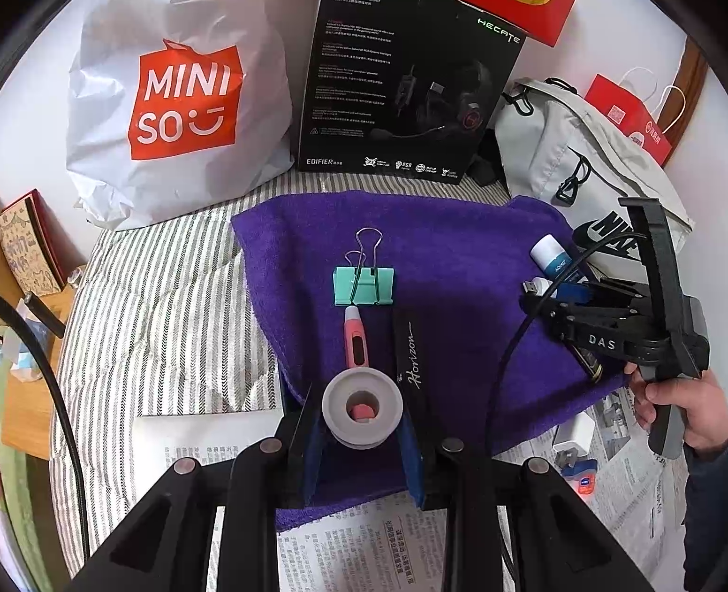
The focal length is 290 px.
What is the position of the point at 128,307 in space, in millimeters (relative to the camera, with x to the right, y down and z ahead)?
(-187, 5, 173)

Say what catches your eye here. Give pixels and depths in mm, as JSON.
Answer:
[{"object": "striped bed", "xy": [177, 311], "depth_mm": 181}, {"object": "black headset box", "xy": [402, 85], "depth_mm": 230}, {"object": "purple towel", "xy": [458, 254], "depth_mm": 258}, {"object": "white shopping bag", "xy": [177, 109], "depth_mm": 135}]

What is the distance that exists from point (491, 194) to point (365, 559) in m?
0.426

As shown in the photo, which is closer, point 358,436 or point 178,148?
point 358,436

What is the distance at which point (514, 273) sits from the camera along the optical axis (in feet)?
0.858

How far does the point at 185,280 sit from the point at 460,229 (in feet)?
0.821

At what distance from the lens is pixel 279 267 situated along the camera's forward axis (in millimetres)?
178

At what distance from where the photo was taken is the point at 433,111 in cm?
25.8

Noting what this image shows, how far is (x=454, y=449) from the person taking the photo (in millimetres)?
73

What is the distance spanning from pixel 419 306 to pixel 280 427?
0.492 ft

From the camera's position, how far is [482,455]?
0.229 ft

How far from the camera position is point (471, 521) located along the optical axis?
0.153 ft

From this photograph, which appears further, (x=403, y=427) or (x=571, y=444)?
(x=571, y=444)

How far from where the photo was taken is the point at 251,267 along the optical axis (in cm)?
17.7

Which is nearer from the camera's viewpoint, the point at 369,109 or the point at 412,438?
the point at 412,438

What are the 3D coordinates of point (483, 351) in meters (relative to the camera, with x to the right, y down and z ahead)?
(0.091, 0.041, 0.203)

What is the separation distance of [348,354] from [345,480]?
7.5 cm

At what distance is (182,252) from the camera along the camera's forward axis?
21.2 centimetres
